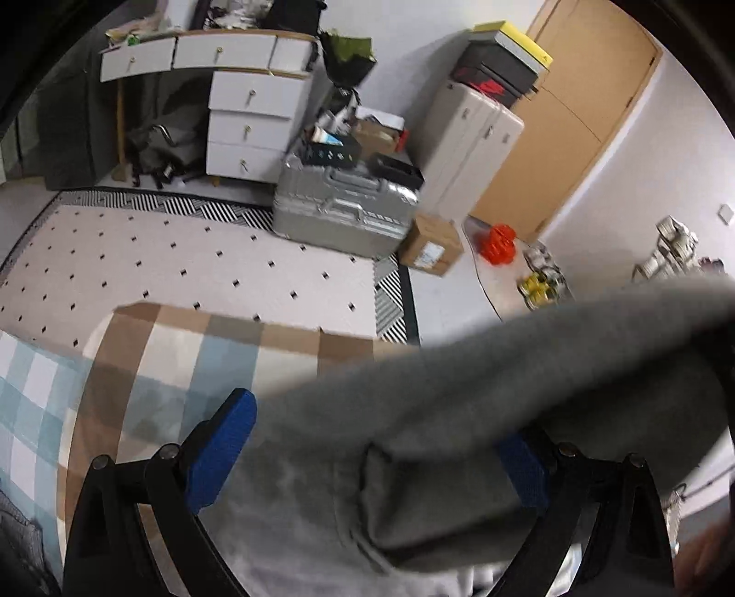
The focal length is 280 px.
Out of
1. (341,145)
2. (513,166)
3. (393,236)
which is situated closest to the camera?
(341,145)

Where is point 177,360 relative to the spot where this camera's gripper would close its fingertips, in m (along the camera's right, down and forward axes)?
(-0.164, 0.006, 0.075)

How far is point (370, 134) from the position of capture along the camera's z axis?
2.422 feet

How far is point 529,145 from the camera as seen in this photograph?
1.143 m

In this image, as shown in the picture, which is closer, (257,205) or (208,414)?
(208,414)

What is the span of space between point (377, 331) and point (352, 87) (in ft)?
2.942

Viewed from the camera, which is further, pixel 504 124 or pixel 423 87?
pixel 423 87

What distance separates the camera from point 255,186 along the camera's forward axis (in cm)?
99.4

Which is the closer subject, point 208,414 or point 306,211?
point 208,414

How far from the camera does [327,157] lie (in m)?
0.669

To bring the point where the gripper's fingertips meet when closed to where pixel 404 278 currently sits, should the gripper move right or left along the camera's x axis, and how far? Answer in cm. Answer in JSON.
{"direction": "right", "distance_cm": 13.1}

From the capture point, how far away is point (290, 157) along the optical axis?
2.282 feet

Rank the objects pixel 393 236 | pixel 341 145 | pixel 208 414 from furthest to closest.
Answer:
pixel 393 236 > pixel 341 145 > pixel 208 414

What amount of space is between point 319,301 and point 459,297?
0.553m

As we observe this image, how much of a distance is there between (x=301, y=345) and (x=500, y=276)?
1.278m

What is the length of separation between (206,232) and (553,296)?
5.099ft

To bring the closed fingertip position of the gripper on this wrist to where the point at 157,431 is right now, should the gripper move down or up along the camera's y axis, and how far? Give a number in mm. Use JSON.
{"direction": "down", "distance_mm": 59}

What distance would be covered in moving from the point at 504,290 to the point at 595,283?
27.02 inches

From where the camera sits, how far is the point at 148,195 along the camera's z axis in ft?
2.604

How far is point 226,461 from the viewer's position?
0.072 m

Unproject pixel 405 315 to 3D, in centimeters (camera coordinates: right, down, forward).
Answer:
(12.2, 0.4, 88.7)

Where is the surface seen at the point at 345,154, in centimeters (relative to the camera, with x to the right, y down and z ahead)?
(-5.8, -42.7, 67.5)

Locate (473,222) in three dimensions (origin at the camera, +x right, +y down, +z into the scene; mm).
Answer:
(642, -549, 1568)

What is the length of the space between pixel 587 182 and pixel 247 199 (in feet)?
6.354

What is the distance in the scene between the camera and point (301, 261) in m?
0.862

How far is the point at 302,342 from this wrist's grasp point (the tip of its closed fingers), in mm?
148

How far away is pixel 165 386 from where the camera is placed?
0.616 feet
